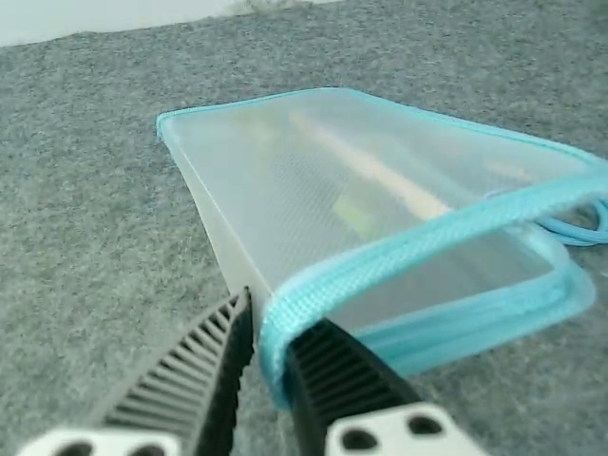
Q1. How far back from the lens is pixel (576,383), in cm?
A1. 17.5

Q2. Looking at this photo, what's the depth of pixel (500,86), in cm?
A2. 29.3

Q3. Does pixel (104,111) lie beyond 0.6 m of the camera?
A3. No.

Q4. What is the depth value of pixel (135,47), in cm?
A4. 33.6

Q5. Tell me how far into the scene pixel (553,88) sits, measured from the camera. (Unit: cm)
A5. 28.9

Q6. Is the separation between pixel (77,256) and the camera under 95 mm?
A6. No.

